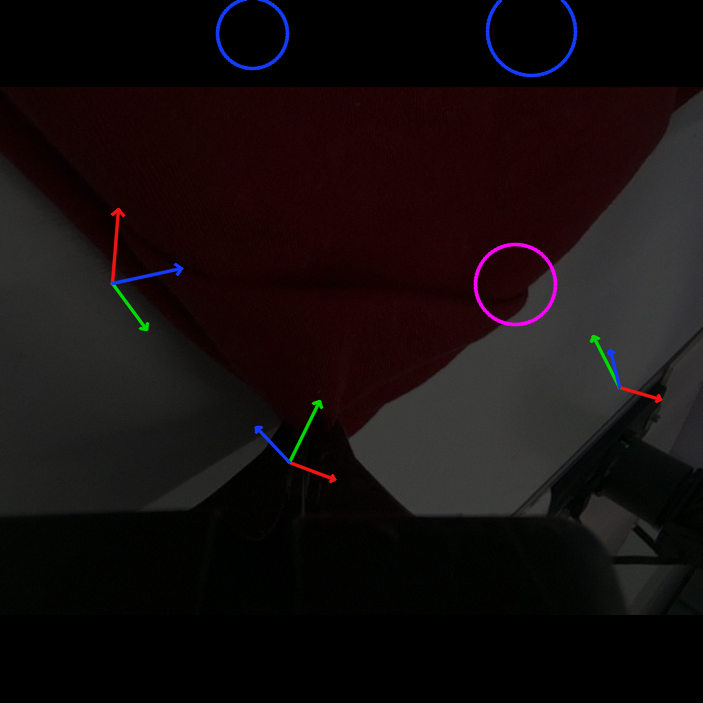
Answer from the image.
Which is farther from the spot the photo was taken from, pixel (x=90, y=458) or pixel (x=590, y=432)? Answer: pixel (x=590, y=432)
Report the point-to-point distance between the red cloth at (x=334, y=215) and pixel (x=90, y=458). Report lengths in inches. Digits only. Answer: 3.0
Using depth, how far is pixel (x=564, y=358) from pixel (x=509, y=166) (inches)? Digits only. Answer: 7.1
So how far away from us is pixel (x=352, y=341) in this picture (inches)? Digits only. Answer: 4.9
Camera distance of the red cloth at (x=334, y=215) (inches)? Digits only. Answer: 4.5
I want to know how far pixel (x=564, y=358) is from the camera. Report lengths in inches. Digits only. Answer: 11.4
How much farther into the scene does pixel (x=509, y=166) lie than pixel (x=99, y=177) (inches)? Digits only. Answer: 2.3
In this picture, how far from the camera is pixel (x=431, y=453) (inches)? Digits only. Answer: 9.0
